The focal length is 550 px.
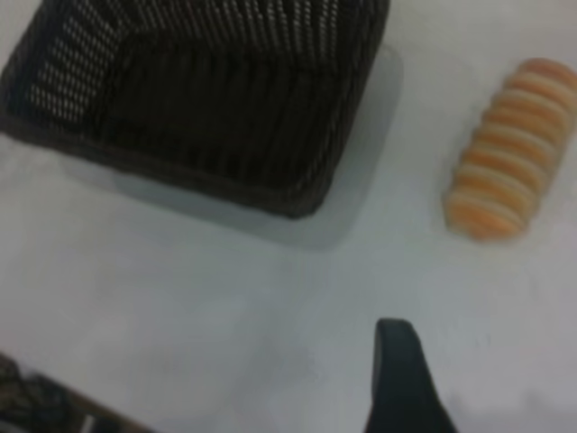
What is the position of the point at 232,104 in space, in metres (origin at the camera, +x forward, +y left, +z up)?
(0.496, 0.047, 0.106)

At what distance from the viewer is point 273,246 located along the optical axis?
45.8cm

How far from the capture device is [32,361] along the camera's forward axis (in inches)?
19.07

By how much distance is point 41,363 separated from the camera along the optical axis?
481 millimetres

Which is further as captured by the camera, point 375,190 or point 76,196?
point 76,196

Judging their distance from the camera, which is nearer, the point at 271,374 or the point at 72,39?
the point at 271,374

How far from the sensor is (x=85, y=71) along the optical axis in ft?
1.625

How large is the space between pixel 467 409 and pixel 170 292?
24.9 centimetres

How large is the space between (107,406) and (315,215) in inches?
9.08

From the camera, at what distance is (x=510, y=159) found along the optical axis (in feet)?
1.258

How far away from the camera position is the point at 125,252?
49.6 cm

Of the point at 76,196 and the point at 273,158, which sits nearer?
the point at 273,158

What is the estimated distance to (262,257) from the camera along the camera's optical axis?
45.7cm

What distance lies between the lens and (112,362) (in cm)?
46.3

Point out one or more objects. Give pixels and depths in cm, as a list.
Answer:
- bread [505, 149]: 38.8 cm
- basket [207, 99]: 50.4 cm

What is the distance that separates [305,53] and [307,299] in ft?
0.700

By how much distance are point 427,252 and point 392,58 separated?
0.181 metres

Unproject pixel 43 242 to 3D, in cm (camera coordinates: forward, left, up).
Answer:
(52.4, 22.8, -2.0)
